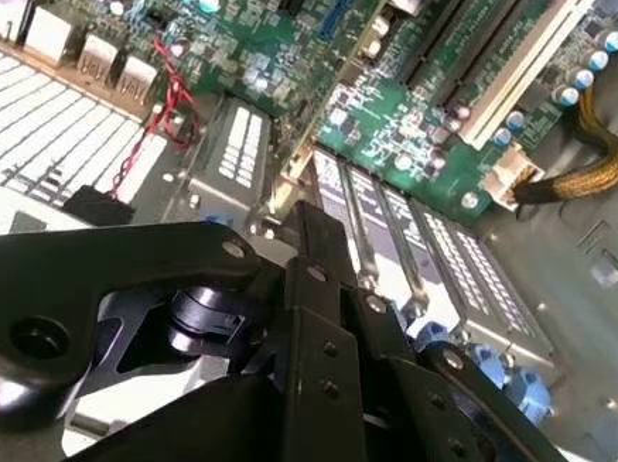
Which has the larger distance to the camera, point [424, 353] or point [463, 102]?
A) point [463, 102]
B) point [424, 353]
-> A
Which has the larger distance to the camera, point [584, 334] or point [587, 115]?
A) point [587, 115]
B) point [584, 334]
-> A
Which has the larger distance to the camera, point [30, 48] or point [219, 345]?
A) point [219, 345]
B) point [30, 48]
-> B
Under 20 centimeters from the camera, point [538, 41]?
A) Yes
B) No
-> B
